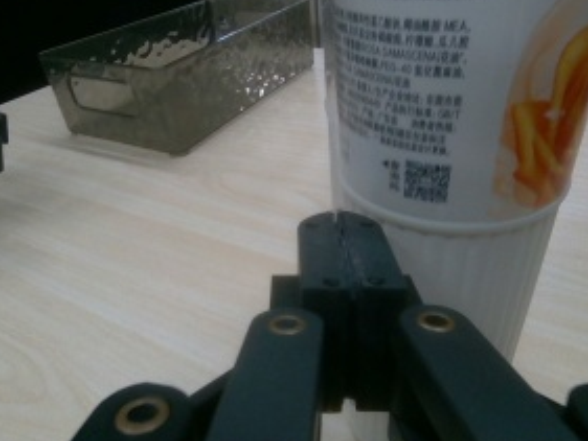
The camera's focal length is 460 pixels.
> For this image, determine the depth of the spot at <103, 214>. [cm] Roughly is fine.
33 cm
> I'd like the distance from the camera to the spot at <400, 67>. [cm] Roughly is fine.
8 cm
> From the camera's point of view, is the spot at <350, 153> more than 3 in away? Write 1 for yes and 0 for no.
1
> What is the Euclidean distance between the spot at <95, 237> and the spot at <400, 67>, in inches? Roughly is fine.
11 in
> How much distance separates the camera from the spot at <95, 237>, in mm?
307 mm
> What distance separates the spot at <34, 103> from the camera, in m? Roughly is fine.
0.54 m
